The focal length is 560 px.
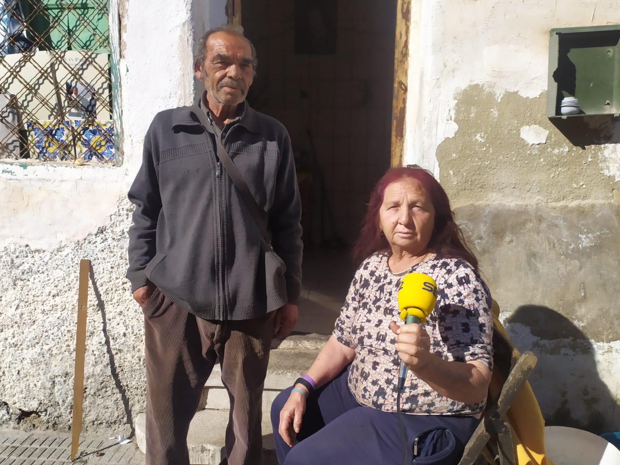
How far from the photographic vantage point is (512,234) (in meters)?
2.80

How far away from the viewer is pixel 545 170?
275 centimetres

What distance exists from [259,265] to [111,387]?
1.40 m

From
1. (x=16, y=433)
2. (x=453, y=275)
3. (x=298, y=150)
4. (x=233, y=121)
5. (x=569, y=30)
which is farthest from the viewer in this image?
(x=298, y=150)

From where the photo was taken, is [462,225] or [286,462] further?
[462,225]

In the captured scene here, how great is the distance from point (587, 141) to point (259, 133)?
1598 mm

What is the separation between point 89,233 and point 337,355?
5.13ft

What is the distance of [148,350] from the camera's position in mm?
2276

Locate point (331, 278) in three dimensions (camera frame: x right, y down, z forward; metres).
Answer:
(0.20, 0.42, 5.14)

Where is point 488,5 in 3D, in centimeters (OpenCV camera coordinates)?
(83, -106, 265)

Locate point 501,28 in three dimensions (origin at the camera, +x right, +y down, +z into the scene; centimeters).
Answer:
(89, -95, 265)

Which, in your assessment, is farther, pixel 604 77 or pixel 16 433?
pixel 16 433

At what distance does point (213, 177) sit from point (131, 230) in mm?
434

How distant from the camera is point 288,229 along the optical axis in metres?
2.31

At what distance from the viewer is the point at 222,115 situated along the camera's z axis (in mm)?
2234

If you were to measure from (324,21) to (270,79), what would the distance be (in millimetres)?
891

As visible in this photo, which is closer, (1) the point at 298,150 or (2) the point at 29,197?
(2) the point at 29,197

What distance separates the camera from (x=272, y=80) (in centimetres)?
660

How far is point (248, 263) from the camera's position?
2.15 meters

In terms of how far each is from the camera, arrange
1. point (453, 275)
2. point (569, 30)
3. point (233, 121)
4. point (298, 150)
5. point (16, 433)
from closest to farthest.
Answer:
point (453, 275) → point (233, 121) → point (569, 30) → point (16, 433) → point (298, 150)

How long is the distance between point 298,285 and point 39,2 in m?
2.29

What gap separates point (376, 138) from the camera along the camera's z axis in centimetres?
662

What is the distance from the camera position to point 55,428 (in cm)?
311
